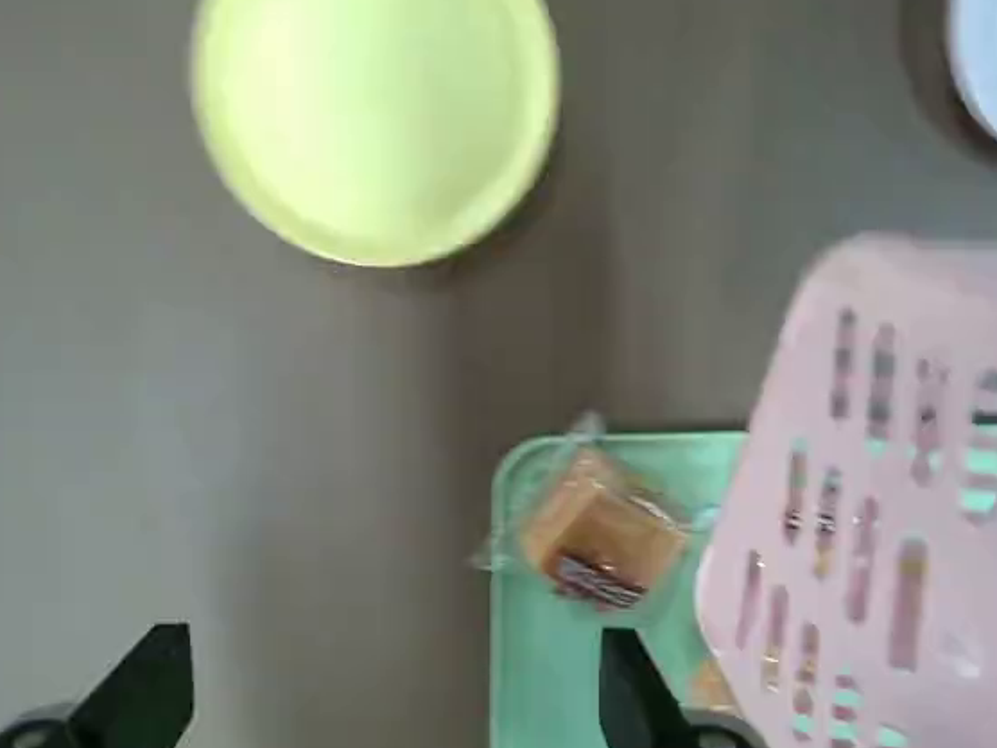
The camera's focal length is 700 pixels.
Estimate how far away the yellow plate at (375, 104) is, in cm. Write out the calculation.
True size ≈ 19.1 cm
Edge pixels: (196, 120), (556, 120)
Size in pixels = 556 - 196 = 360 px
Distance from the camera = focal length · true size / size in pixels = 700 · 19.1 / 360 = 37.1 cm
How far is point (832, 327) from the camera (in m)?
0.19
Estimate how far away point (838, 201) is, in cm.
40.5
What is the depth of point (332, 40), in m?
0.37
